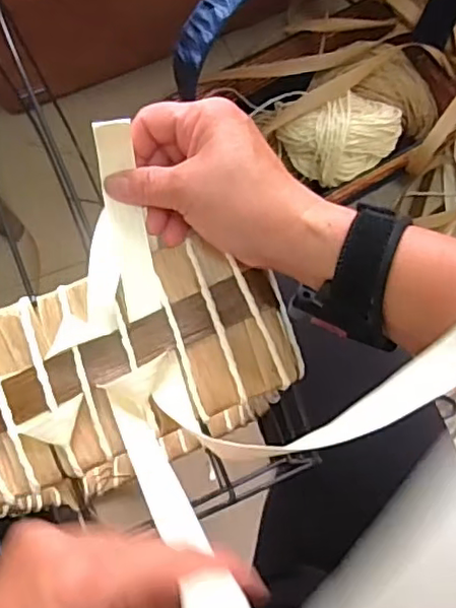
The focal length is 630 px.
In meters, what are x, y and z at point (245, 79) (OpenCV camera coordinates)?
(0.028, -0.361, 0.991)

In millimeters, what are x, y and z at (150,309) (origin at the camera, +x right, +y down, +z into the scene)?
(-45, 3, 363)

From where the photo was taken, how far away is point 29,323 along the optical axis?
1.171 ft

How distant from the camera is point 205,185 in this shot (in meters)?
0.320

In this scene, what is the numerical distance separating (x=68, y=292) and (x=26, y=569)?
16.4 cm

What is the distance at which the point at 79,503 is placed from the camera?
14.10 inches

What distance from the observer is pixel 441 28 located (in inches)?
35.70

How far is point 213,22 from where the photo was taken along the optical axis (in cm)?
64.9

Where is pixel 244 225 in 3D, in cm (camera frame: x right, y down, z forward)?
(0.8, -4.0, 32.0)

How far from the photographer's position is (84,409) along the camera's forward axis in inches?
13.91

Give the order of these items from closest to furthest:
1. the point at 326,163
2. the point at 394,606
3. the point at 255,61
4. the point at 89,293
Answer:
the point at 394,606 → the point at 89,293 → the point at 326,163 → the point at 255,61

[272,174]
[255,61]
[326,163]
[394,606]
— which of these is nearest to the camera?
[394,606]

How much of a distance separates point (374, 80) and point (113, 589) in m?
0.860

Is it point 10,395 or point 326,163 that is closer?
point 10,395

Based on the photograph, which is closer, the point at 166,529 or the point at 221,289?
the point at 166,529

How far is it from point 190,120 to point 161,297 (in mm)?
102

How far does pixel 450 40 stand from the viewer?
37.01 inches

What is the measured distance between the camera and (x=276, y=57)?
994mm

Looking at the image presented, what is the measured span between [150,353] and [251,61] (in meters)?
0.758

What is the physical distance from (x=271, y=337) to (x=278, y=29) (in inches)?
34.09

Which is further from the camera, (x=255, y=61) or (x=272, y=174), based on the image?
(x=255, y=61)

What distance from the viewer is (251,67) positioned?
3.241 ft

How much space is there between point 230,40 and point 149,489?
947 millimetres
